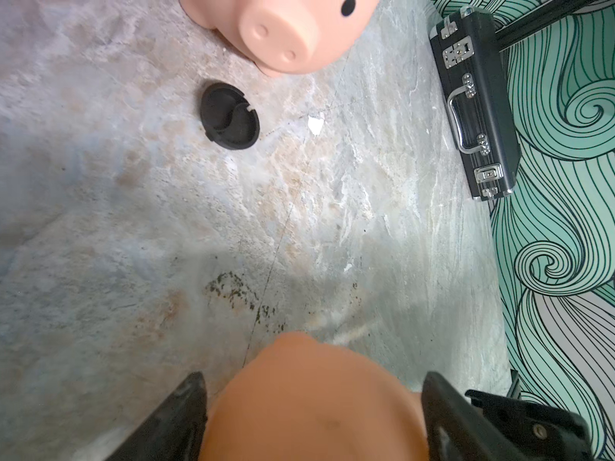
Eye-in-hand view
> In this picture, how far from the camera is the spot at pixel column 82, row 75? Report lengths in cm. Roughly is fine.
11
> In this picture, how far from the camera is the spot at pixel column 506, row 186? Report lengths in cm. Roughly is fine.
45
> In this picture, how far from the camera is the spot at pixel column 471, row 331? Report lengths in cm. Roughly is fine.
41
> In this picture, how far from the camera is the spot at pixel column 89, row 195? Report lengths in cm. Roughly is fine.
11
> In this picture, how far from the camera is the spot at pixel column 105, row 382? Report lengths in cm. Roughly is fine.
10
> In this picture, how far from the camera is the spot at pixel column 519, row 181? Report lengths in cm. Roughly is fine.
60
